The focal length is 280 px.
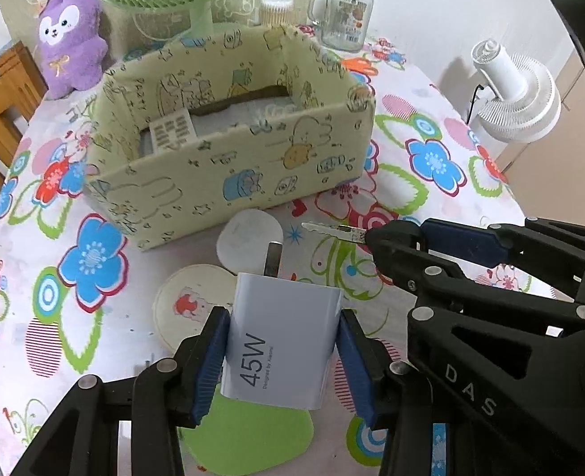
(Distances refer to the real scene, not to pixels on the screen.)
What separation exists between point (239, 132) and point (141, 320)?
0.520ft

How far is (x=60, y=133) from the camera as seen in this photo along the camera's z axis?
0.271 meters

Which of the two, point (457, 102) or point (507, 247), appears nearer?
point (507, 247)

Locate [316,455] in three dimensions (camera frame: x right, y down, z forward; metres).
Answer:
(0.020, 0.159, 0.155)

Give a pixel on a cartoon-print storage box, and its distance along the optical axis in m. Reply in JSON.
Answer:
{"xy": [233, 172], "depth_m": 0.170}

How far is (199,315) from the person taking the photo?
7.32 inches

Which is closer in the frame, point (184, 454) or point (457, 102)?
point (184, 454)

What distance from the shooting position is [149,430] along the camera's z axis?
46 millimetres

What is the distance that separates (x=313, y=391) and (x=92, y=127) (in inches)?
8.27

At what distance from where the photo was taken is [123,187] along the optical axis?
0.449 feet

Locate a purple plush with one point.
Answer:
[70,38]

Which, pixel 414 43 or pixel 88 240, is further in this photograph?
pixel 414 43

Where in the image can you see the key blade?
(328, 230)

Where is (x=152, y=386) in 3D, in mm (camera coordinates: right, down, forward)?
(-39, 42, 62)

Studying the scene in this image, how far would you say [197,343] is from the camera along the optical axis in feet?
0.283

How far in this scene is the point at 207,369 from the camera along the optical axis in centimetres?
7.8

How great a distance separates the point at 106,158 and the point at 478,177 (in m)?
0.386

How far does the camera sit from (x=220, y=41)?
0.682 feet

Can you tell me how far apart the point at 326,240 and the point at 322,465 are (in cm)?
18.3

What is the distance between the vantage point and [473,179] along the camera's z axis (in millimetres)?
282
